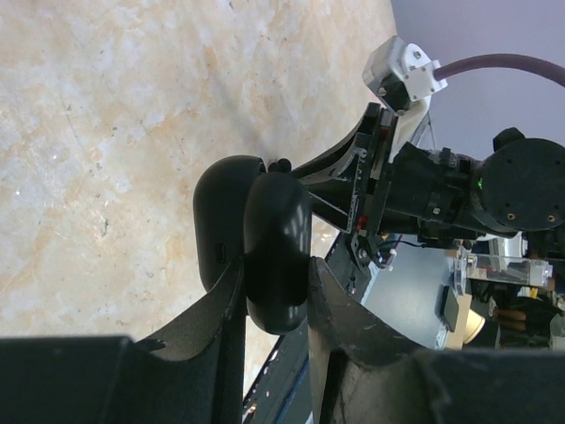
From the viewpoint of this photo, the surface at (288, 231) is 13.0 centimetres away.
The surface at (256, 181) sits 13.5 centimetres from the camera.
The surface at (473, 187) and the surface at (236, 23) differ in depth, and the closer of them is the surface at (473, 187).
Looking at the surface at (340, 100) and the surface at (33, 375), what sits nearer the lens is the surface at (33, 375).
